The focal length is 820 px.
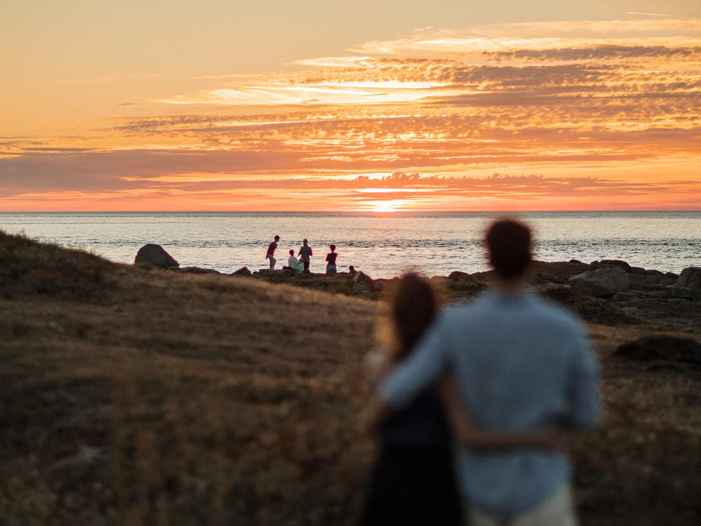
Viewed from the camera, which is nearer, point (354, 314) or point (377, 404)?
point (377, 404)

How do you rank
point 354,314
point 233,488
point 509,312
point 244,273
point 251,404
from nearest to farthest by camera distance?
1. point 509,312
2. point 233,488
3. point 251,404
4. point 354,314
5. point 244,273

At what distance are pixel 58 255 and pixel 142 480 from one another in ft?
54.2

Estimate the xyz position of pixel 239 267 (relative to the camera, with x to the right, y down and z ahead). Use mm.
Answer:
(-9106, 363, 66886)

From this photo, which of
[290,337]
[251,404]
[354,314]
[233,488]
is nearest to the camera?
[233,488]

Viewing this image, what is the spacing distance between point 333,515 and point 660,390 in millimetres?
9848

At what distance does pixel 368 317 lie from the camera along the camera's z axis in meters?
19.0

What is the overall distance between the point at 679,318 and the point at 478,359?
3420cm

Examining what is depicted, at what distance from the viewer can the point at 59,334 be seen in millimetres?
15398

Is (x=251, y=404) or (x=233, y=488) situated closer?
(x=233, y=488)

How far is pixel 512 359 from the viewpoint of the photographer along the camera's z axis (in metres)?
3.97

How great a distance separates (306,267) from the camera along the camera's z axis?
41831mm

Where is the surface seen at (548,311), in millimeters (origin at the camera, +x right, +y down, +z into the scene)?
(967, 239, 4006)

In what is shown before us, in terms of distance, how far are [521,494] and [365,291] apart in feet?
90.0

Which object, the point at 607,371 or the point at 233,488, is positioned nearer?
the point at 233,488

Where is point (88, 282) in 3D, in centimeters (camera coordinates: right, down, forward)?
(-667, 50, 2077)

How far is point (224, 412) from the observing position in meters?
9.44

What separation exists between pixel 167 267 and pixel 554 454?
3828 centimetres

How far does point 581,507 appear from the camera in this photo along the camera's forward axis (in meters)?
7.90

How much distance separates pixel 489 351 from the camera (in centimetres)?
396

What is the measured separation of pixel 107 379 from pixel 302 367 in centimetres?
302

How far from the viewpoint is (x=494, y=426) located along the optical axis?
411cm

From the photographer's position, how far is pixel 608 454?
9001 millimetres
